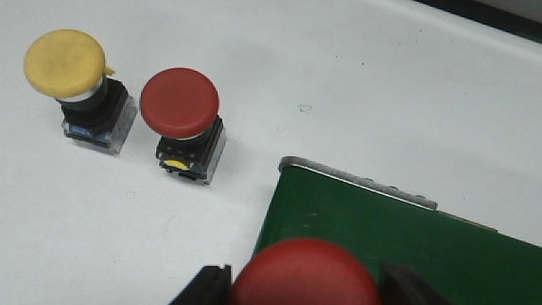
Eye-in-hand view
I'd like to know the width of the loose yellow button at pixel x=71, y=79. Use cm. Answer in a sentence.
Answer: A gripper closing on the loose yellow button at pixel x=71, y=79 needs an opening of about 3.8 cm.
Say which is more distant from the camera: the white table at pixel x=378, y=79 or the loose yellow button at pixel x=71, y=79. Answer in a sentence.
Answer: Comparing how far the white table at pixel x=378, y=79 and the loose yellow button at pixel x=71, y=79 are from the camera, the farther is the white table.
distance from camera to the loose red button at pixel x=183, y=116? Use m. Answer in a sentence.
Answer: From the viewpoint of this photo, the loose red button at pixel x=183, y=116 is 0.227 m away.
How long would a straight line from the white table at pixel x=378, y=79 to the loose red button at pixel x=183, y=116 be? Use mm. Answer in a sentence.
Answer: The straight-line distance between the white table at pixel x=378, y=79 and the loose red button at pixel x=183, y=116 is 159 mm.
